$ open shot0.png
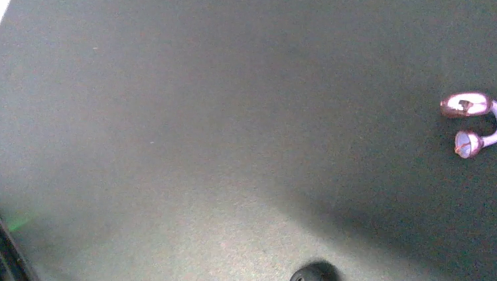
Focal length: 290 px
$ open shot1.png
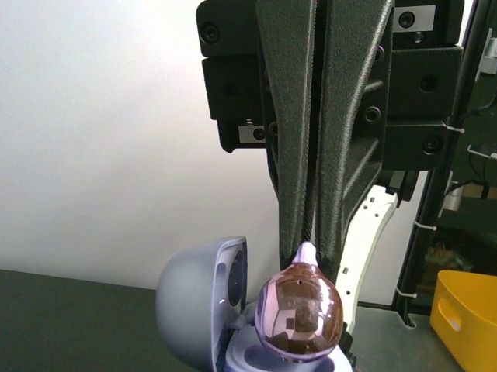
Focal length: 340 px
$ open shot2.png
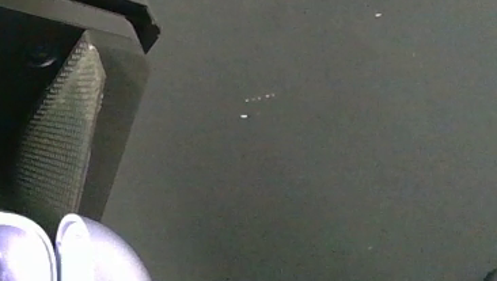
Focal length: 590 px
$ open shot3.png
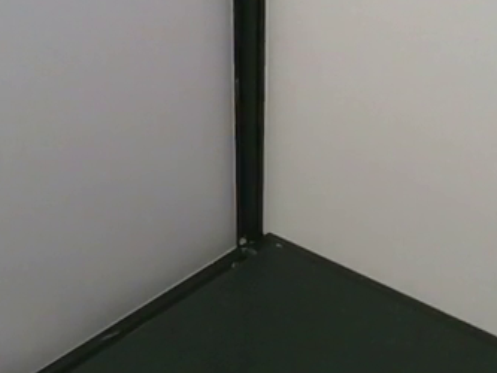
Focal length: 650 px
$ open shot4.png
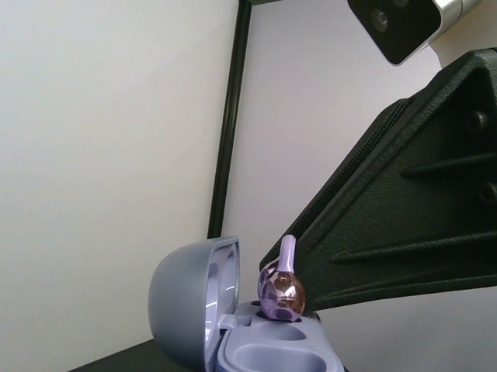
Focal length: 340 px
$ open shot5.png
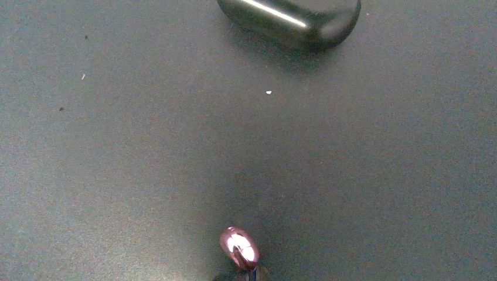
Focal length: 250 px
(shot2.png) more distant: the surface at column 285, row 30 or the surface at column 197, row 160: the surface at column 285, row 30
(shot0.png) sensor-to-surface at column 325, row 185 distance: 16.2 cm
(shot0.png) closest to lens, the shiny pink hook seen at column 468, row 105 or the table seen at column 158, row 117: the shiny pink hook
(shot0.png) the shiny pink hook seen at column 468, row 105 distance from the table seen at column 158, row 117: 19.5 cm
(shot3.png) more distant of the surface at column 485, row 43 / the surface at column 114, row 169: the surface at column 114, row 169
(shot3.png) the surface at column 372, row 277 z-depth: 83.3 cm
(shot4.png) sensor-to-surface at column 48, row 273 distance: 62.9 cm
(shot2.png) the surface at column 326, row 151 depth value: 55.1 cm
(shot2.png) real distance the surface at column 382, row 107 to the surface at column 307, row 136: 8.5 cm
